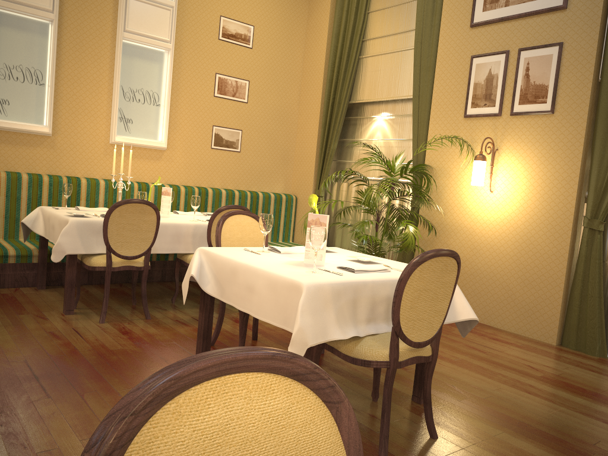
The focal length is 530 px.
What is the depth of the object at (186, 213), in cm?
546.4
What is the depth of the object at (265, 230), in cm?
314.8
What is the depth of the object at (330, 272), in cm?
265.0
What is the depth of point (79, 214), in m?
4.18
